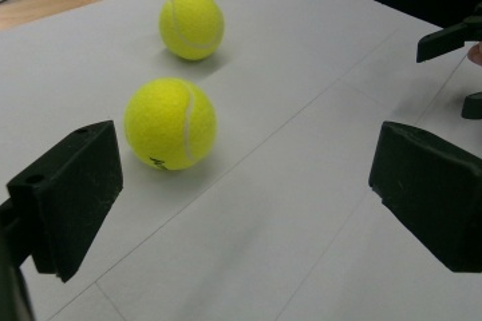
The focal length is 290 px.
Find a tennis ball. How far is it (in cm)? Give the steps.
Pixel: (169, 111)
Edges: (125, 123), (216, 123)
Span in pixels = 216 - 125 = 91 px
Real span ~ 6.1 cm
Depth = focal length * real span / span in pixels = 290 * 6.1 / 91 = 19.4 cm
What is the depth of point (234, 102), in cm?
28.5
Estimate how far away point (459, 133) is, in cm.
29.6
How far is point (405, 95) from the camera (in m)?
0.326
